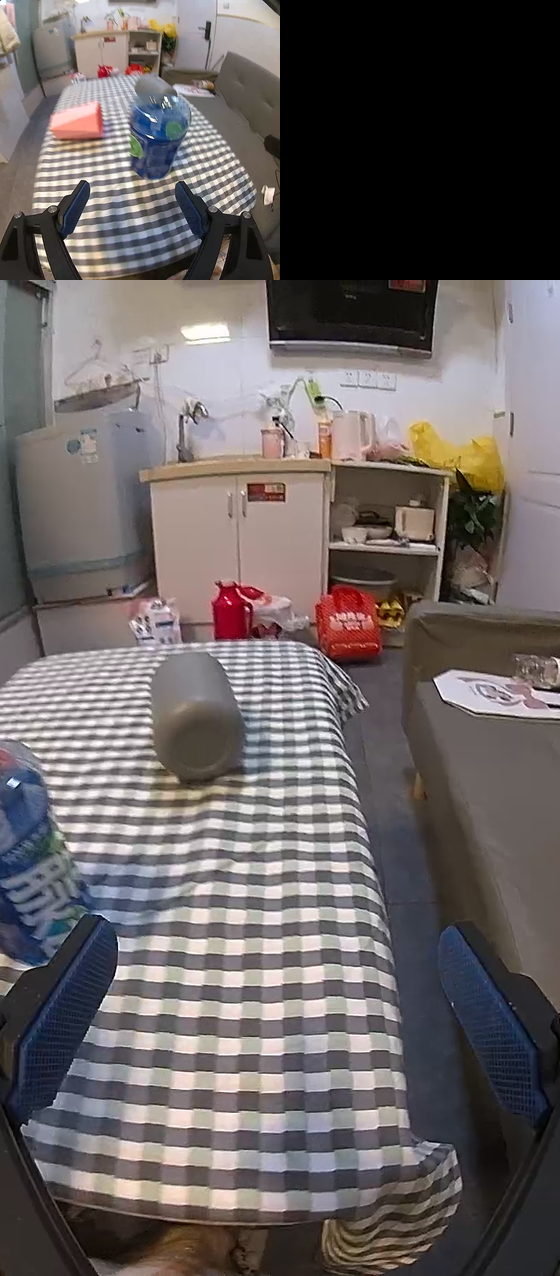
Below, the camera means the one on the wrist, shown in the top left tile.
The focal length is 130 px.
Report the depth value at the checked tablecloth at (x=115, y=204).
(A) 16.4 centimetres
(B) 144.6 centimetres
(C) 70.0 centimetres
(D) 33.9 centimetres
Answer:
(A) 16.4 centimetres
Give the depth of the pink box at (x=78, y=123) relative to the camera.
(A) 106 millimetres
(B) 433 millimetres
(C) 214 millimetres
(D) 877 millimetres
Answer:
(C) 214 millimetres
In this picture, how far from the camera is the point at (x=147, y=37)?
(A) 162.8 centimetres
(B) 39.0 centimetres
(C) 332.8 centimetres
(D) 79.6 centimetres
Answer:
(A) 162.8 centimetres
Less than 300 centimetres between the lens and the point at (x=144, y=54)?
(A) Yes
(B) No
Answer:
(A) Yes
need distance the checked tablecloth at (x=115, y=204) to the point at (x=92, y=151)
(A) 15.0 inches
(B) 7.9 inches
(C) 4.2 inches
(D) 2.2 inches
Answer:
(C) 4.2 inches
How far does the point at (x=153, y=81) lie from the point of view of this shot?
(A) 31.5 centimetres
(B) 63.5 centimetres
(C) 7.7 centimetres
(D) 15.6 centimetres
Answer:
(A) 31.5 centimetres
